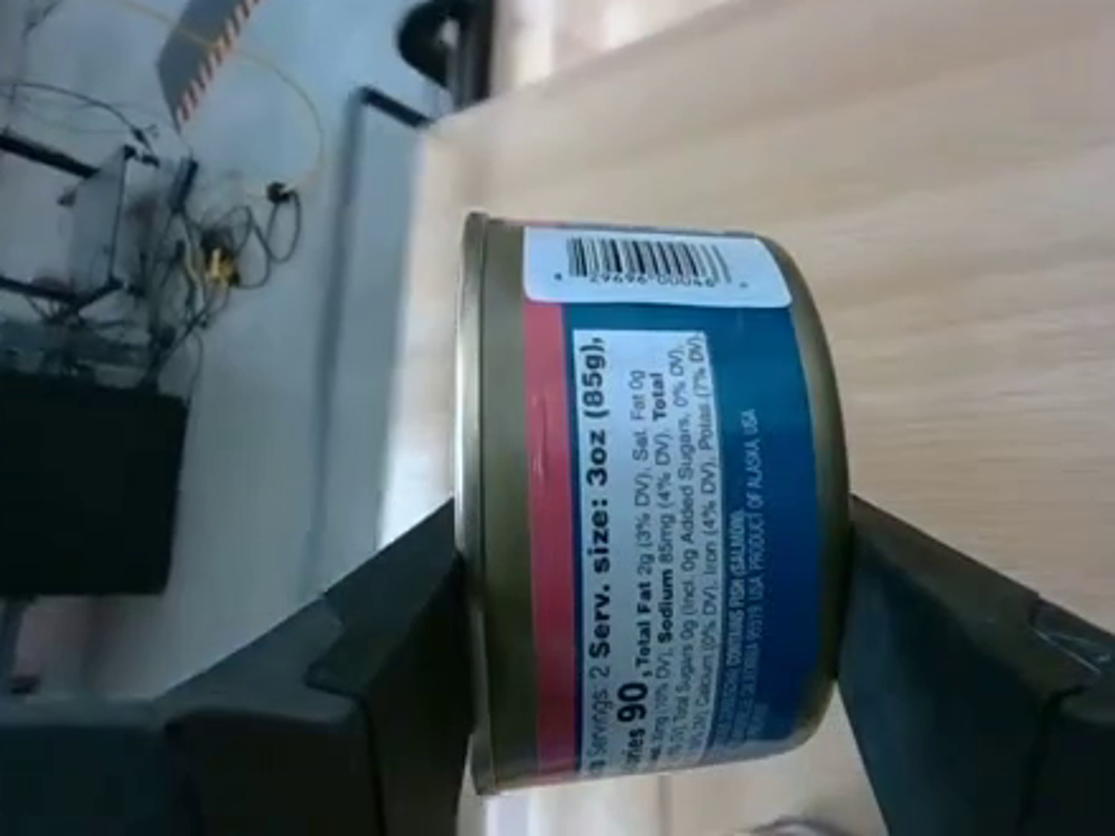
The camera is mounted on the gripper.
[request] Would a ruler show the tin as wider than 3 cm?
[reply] Yes.
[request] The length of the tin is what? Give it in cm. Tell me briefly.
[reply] About 6.4 cm, I think.
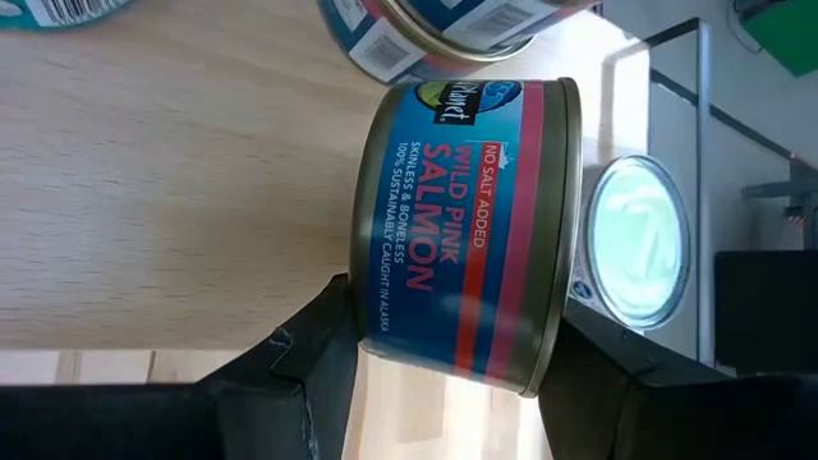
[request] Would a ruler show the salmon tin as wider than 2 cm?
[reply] Yes.
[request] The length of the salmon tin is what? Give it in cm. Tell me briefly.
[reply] About 6.8 cm, I think.
